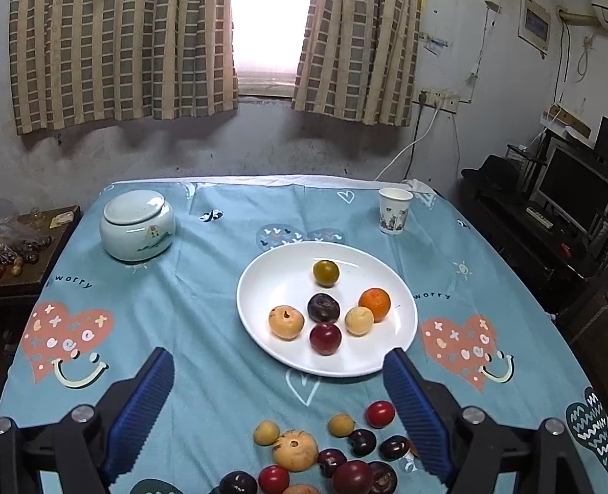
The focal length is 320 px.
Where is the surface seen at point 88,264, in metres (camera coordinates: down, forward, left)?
(0.025, 0.431, 0.355)

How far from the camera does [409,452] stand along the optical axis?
283mm

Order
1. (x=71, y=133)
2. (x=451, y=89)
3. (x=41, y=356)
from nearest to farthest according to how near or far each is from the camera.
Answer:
(x=41, y=356) < (x=71, y=133) < (x=451, y=89)

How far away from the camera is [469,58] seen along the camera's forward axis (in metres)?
1.06

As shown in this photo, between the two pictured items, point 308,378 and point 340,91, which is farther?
point 340,91

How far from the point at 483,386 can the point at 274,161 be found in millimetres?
1068

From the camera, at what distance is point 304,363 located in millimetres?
358

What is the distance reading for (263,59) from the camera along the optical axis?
0.98 metres

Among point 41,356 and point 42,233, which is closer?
point 41,356

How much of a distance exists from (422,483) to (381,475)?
59 millimetres

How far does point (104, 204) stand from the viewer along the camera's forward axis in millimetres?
579

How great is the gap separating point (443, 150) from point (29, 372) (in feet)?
5.14

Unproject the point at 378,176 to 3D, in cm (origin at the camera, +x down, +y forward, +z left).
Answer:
(-31.2, 133.7, -32.8)

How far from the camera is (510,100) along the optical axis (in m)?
1.19

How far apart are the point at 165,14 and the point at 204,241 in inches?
28.72

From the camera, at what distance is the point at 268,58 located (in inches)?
38.64

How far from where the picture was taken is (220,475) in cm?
23.7
